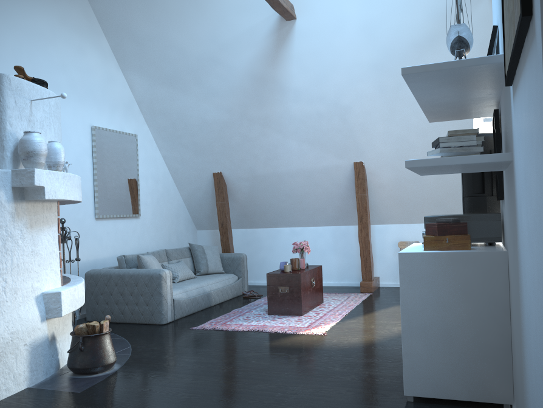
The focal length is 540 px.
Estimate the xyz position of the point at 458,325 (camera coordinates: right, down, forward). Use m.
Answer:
(1.11, 0.72, 3.20)

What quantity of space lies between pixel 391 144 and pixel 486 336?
4444mm

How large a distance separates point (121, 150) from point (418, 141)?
13.2 ft

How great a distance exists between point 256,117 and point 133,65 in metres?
1.83

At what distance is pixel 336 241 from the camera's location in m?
8.53

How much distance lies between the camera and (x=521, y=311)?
2259mm

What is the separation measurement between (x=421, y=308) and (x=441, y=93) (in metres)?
1.28

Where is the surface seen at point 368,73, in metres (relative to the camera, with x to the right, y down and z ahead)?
(1.20, -1.61, 6.70)

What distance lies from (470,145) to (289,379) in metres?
2.14

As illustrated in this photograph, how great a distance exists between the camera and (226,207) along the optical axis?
8487 mm

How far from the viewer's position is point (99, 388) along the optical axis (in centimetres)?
379

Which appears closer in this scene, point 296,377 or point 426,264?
point 426,264

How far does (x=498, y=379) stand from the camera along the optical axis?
10.2ft

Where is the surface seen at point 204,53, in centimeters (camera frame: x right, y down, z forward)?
(-87, -196, 708)

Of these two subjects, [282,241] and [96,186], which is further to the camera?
[282,241]

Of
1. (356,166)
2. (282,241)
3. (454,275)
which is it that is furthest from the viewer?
(282,241)

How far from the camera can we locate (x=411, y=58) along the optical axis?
6.44 m

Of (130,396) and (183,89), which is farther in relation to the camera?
(183,89)

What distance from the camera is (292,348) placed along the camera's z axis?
15.5ft

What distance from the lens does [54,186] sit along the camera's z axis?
164 inches

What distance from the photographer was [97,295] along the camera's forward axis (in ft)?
20.5

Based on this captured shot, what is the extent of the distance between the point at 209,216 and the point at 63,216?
3084 mm

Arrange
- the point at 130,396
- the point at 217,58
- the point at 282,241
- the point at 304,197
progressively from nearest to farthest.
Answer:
the point at 130,396 → the point at 217,58 → the point at 304,197 → the point at 282,241
